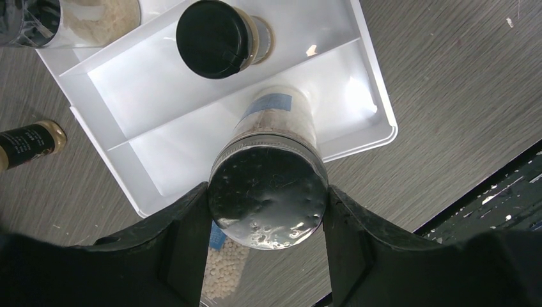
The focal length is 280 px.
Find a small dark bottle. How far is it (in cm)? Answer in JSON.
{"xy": [29, 142], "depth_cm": 28.4}
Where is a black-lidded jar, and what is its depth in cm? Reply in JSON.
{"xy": [224, 38], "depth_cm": 14.7}
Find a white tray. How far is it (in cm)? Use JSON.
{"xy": [158, 114], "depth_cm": 28.9}
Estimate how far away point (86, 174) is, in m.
0.342
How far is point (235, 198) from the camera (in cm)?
12.8
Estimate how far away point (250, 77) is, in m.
0.259
